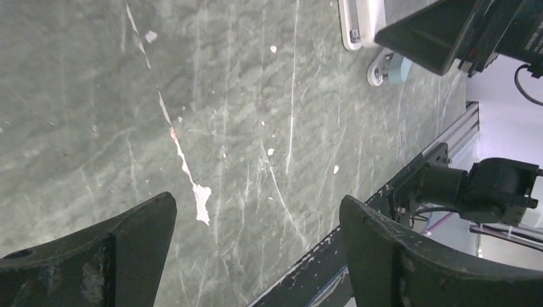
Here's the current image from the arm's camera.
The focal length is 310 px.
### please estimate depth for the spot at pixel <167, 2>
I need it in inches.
8.6in

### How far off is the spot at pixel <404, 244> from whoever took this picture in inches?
3.3in

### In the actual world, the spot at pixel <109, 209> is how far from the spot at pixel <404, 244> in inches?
7.6in

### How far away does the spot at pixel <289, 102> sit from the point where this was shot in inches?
12.1in

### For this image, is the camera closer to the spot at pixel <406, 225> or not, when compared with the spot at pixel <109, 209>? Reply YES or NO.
NO

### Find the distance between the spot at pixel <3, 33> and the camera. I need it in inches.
6.5in

